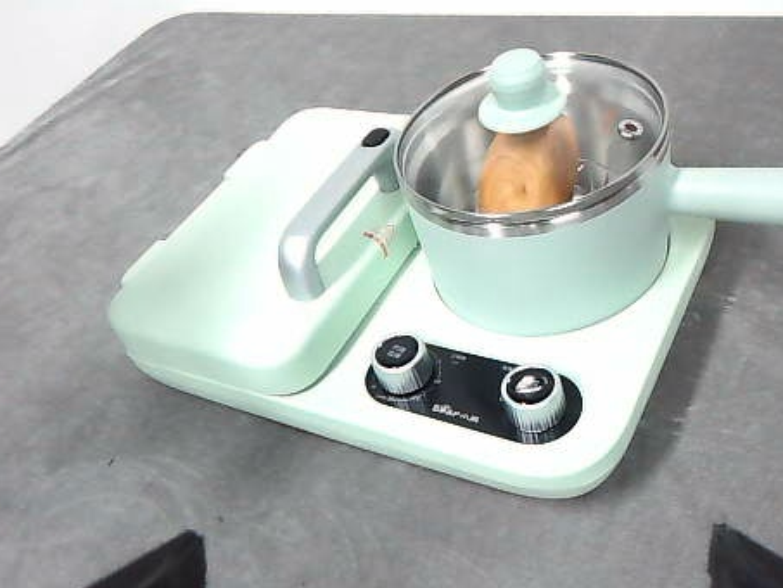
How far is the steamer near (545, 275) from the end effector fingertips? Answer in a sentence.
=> Measured at the fingertips, my distance to the steamer near (545, 275) is 12.4 in.
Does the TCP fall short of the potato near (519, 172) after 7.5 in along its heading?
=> yes
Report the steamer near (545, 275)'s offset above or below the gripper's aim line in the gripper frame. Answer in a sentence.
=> The gripper's vertical error to the steamer near (545, 275), expressed in its own frame, is 1.4 in down.
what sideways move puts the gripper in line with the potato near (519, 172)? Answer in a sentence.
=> The TCP must translate sideways to align with the potato near (519, 172), by 1.4 in right.
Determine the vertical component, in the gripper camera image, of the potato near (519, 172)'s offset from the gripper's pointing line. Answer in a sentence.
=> The tool-frame vertical offset from the gripper line to the potato near (519, 172) comes out to 0.6 in up.
